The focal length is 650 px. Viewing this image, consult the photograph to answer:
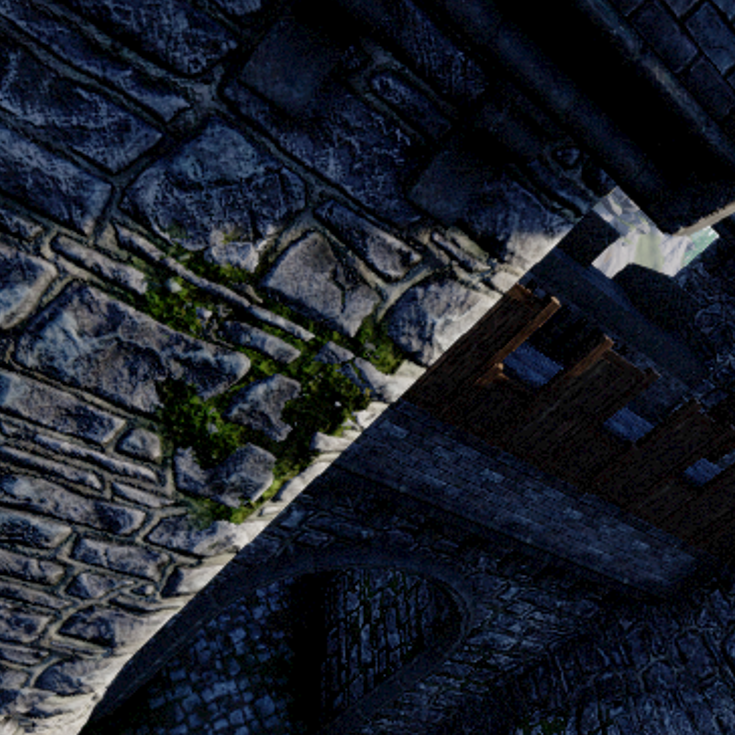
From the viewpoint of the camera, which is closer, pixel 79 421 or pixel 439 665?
pixel 79 421

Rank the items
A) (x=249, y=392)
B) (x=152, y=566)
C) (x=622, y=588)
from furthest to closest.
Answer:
(x=622, y=588) > (x=152, y=566) > (x=249, y=392)

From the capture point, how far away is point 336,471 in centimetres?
957

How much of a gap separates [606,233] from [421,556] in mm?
6928

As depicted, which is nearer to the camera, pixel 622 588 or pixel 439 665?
pixel 622 588

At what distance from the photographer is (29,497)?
506cm

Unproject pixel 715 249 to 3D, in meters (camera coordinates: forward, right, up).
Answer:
(15.10, 8.93, 3.01)

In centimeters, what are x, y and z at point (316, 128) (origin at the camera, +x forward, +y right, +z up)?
(332, -25, 125)

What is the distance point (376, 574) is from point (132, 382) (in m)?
13.9

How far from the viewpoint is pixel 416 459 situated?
9383mm

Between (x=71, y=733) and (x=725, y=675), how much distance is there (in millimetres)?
10221

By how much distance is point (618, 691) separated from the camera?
13062mm

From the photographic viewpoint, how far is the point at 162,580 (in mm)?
5851

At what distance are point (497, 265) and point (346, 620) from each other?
602 inches

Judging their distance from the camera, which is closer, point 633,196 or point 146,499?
point 633,196

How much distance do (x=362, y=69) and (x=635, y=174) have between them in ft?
4.89

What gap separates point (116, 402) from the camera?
14.8 feet

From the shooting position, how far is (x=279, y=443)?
4.87 m

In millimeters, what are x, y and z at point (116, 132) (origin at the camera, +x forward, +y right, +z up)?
(3317, -1207, 1177)

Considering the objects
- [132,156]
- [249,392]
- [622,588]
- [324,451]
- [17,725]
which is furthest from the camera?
[622,588]

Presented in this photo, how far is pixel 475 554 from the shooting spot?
11677 mm

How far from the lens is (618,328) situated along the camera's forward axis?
12696 millimetres

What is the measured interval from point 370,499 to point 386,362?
6.61 m
